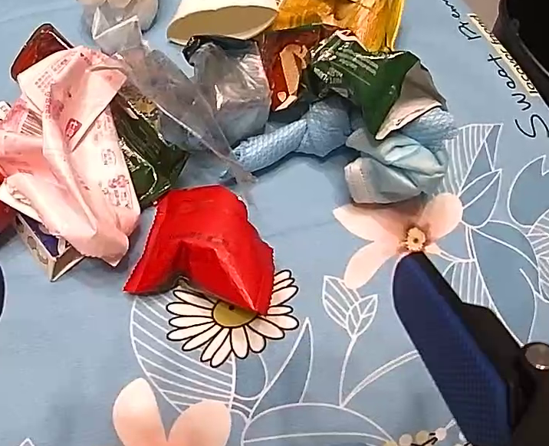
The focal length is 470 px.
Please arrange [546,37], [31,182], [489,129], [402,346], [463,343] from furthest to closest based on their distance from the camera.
[546,37] > [489,129] > [402,346] > [31,182] > [463,343]

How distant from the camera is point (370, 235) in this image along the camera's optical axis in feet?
0.936

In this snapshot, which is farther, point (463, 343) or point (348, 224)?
point (348, 224)

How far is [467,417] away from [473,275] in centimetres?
21.4

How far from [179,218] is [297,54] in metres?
0.133

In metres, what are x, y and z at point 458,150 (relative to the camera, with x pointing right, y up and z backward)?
(0.134, 0.046, -0.319)

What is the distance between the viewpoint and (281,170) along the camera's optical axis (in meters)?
0.301

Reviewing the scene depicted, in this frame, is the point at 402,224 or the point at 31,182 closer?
the point at 31,182

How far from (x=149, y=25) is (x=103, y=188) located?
172 millimetres

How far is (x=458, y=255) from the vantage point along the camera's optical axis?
284mm

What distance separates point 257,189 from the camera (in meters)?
0.294

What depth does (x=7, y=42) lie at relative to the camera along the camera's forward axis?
0.337 metres

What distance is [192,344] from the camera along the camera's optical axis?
0.814 ft

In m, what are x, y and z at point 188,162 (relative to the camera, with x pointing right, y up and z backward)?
(-0.055, 0.039, -0.298)

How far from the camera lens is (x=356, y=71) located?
0.791 ft

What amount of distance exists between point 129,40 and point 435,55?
25.0cm

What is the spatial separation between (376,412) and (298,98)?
0.641 ft

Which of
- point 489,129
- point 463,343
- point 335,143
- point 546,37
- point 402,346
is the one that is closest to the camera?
point 463,343

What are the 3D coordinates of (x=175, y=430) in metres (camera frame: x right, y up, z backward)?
(-0.046, -0.110, -0.226)

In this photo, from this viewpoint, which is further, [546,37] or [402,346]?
[546,37]

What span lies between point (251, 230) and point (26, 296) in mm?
138

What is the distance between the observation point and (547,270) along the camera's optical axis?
282 mm

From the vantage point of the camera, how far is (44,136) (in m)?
0.217
